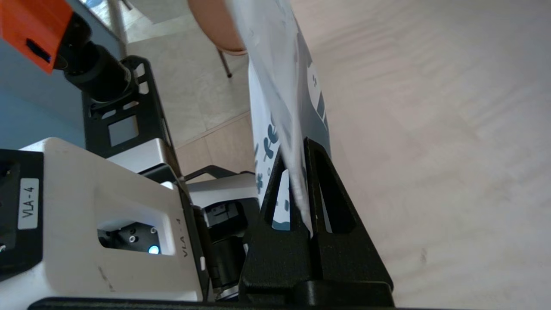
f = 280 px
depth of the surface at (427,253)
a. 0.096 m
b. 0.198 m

b. 0.198 m

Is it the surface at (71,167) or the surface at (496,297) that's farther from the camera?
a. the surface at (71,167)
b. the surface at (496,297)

a. the surface at (71,167)

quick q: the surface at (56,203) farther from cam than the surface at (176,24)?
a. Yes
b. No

b. No

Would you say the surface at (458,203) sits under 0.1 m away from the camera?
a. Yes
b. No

b. No

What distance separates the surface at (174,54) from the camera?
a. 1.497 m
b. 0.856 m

a. 1.497 m

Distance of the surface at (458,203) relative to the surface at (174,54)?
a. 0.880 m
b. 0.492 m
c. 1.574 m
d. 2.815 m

c. 1.574 m

